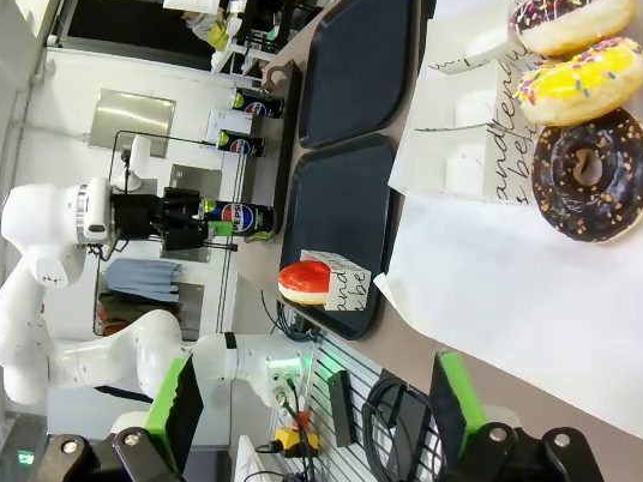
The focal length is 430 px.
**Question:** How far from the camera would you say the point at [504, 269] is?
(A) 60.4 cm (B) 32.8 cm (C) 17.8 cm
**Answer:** (B) 32.8 cm

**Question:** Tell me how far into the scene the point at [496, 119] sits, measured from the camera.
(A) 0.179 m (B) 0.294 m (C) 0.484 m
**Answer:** (B) 0.294 m

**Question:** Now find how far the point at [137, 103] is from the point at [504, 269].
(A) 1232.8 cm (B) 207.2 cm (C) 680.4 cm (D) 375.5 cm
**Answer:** (D) 375.5 cm

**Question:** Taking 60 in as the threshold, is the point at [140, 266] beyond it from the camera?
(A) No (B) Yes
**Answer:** (B) Yes

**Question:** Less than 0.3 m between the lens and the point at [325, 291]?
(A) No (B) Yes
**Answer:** (A) No

